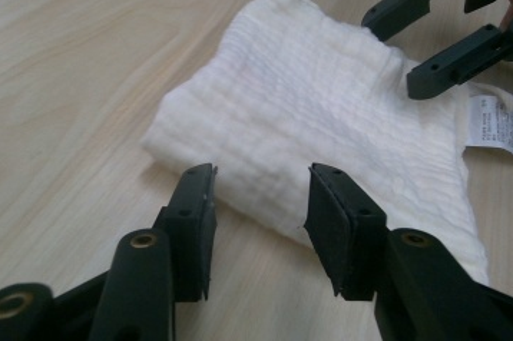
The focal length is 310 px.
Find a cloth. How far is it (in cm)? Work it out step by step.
Pixel: (294, 101)
Endpoints: (201, 68), (470, 207)
Span in pixels = √((470 − 201)² + (207 − 68)²) = 303 px
Real span ≈ 13.7 cm
Distance = focal length × real span ÷ span in pixels = 310 × 13.7 ÷ 303 = 14.0 cm
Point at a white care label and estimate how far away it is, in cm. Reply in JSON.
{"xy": [500, 129], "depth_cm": 18.6}
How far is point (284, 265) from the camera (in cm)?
12.8
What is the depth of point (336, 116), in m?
0.152
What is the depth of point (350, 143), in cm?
13.1
